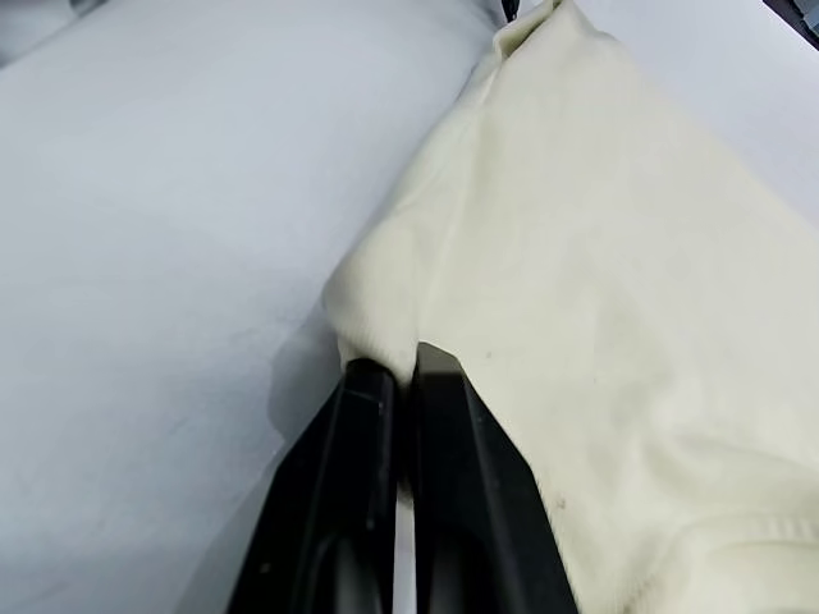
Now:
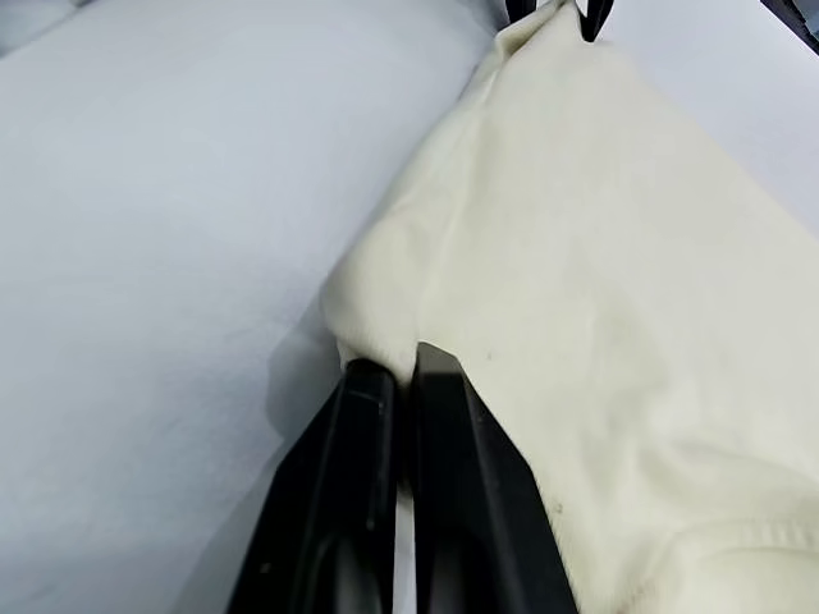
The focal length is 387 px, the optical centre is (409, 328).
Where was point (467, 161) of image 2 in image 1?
[467, 163]
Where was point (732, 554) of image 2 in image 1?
[734, 548]
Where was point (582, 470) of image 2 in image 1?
[584, 465]
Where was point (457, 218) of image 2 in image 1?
[457, 218]
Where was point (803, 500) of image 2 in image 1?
[803, 494]
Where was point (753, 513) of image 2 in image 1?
[754, 507]
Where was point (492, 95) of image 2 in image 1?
[490, 96]
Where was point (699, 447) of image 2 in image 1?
[699, 442]
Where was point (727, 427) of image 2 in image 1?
[727, 423]
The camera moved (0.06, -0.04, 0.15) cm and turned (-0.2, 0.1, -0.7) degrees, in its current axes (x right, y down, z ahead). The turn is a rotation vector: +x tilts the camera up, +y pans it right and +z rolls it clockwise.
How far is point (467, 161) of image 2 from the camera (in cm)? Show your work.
Same point in image 1: (467, 163)
Lens distortion: small
With the camera's turn undone = (467, 163) rotated by (0.2, -0.1, 0.7) degrees = (468, 162)
Parallax in x = 468 - 467 = 1 px, too small to triangulate
Estimated depth ≈ 14.0 cm
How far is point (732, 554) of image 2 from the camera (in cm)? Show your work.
Same point in image 1: (734, 548)
Lens distortion: small
With the camera's turn undone = (734, 548) rotated by (0.2, -0.1, 0.7) degrees = (730, 550)
Parallax in y = 550 - 554 = -4 px, too small to triangulate
Estimated depth ≈ 12.6 cm
